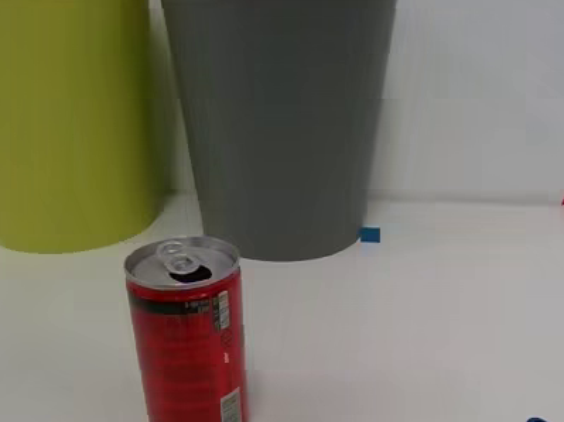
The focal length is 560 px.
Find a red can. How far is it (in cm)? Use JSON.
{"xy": [187, 347], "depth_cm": 24.7}
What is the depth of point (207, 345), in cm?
25.1
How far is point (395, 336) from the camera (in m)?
0.388
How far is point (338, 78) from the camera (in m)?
0.422
